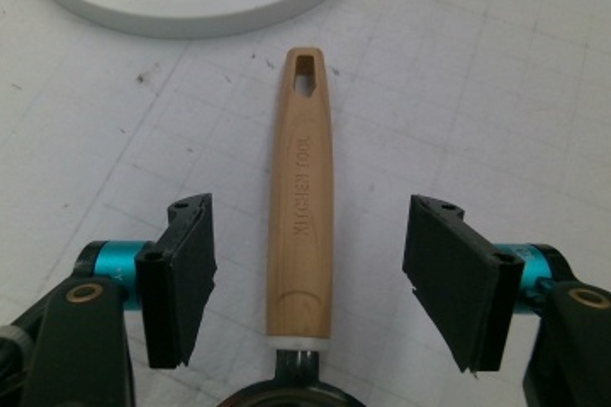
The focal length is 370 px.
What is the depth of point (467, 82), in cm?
16.9
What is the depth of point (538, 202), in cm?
15.0
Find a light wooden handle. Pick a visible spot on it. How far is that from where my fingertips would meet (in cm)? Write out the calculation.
Where the fingertips would meet: at (306, 227), depth ≈ 11.4 cm
Light wooden handle: at (301, 182), depth ≈ 13.2 cm
Ahead = object depth - fingertip depth = 13.2 - 11.4 = 1.8 cm
Right of the fingertips ≈ 0.0 cm
Down from the fingertips ≈ -1.5 cm
Straight-line distance = √(ahead² + right² + down²) = √(1.8² + 0.0² + (-1.5)²) = 2.3 cm
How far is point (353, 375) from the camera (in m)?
0.130
